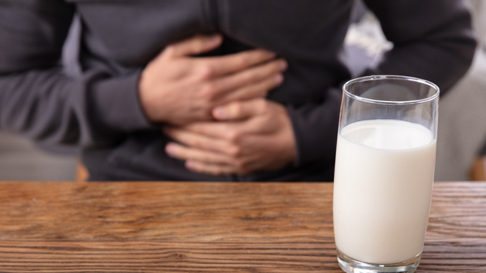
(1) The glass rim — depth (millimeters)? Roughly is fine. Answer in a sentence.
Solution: Seen from the camera, the glass rim lies at a depth of 547 millimeters.
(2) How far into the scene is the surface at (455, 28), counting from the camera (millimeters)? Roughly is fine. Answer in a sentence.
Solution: Along the camera's viewing axis, the surface at (455, 28) is 794 millimeters out.
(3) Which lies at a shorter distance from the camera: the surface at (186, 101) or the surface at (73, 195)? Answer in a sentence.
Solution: Of the surface at (186, 101) and the surface at (73, 195), the lower depth value goes to the surface at (73, 195).
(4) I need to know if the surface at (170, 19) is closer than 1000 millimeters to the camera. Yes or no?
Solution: Yes
